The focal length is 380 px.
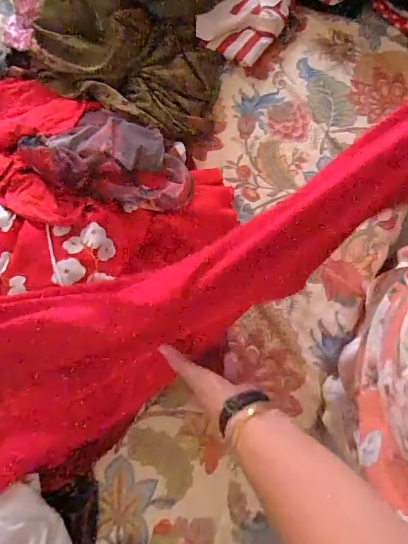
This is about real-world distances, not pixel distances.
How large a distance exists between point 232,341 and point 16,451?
323 millimetres

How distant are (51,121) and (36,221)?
0.630 feet

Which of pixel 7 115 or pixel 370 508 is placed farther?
pixel 7 115

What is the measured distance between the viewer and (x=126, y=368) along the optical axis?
0.62 metres

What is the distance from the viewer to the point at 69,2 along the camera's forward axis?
632 mm

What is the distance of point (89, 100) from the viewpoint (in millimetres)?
658

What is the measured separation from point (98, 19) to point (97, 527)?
2.636ft

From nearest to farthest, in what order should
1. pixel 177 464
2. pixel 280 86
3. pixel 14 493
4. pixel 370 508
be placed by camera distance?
pixel 370 508 < pixel 14 493 < pixel 177 464 < pixel 280 86

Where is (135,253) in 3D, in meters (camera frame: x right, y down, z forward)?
(-0.106, -0.039, 0.615)

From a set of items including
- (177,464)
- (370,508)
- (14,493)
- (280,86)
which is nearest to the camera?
(370,508)

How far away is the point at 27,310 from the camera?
0.57 m

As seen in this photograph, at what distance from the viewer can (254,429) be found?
44.0cm

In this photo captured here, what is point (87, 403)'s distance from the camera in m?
0.61

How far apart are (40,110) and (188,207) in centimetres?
33.0

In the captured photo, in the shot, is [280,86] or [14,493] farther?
[280,86]

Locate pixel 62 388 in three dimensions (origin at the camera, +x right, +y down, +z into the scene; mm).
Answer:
(-197, 150, 602)

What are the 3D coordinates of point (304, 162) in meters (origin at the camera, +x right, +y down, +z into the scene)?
(0.190, -0.213, 0.684)

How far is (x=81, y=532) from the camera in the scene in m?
0.61

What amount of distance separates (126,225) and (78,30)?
388 mm

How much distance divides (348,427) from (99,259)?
0.41 metres

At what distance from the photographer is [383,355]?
0.36m

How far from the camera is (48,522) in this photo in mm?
588
